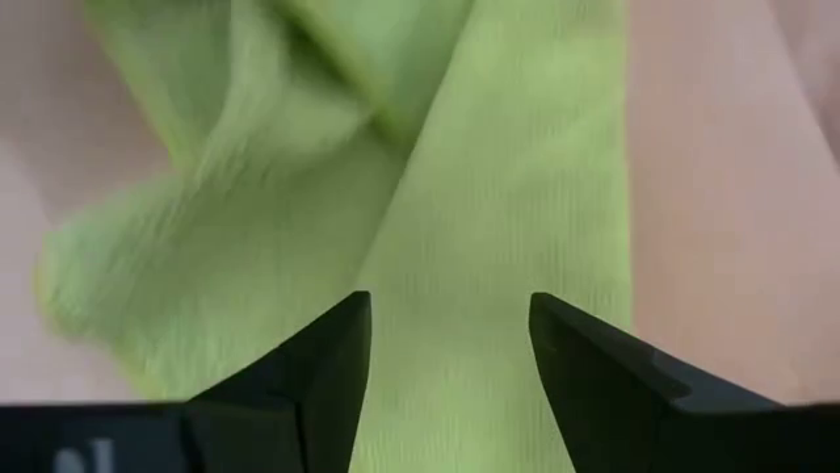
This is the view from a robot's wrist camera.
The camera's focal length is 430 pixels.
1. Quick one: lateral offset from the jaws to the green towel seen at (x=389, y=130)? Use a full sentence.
The side-to-side move that centers the gripper on the green towel is 20 mm left.
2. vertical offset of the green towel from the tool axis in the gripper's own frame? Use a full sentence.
In the end effector frame, the vertical misalignment between the approach axis and the green towel is 40 mm up.
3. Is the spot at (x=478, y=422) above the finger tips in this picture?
No.
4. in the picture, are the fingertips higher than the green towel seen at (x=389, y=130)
No.
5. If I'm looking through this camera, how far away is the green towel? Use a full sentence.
The green towel appears at a camera distance of 134 mm.
